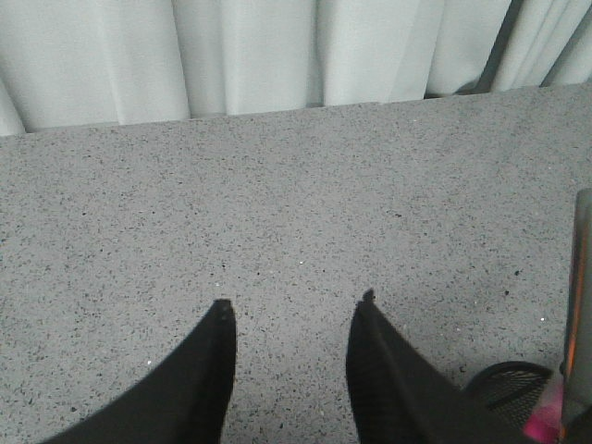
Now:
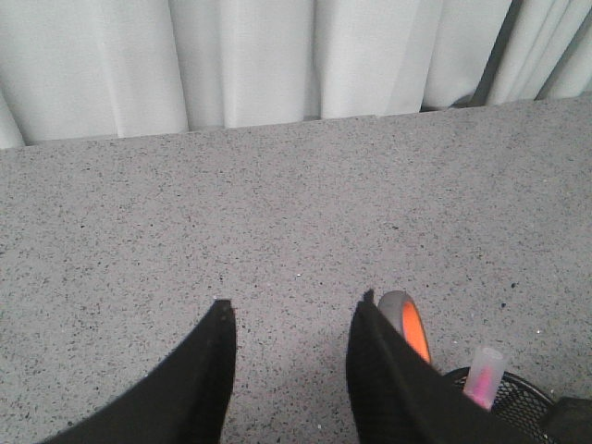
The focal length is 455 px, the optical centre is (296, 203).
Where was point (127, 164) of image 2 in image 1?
[128, 151]
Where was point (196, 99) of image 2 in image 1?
[197, 86]
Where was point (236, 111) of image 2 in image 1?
[238, 98]
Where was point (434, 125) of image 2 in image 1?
[438, 112]
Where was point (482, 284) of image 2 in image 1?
[485, 272]
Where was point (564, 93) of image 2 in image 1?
[570, 80]
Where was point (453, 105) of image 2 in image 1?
[458, 92]
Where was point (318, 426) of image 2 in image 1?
[321, 413]
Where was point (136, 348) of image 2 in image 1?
[139, 335]
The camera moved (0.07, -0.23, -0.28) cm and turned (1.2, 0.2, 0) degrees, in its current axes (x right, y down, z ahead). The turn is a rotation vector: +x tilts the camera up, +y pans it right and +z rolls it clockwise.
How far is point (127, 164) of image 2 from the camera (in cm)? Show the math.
Same point in image 1: (128, 151)
Lens distortion: small
Corrected for the turn = (128, 151) rotated by (-1.2, -0.2, 0) degrees = (127, 161)
Parallax in y = 161 - 164 = -3 px, too small to triangulate
Depth by eye: about 44.0 cm
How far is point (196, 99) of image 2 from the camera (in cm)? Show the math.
Same point in image 1: (197, 86)
Lens distortion: small
Corrected for the turn = (197, 86) rotated by (-1.2, -0.2, 0) degrees = (196, 96)
Parallax in y = 96 - 99 = -3 px, too small to triangulate
Depth by eye: about 48.1 cm
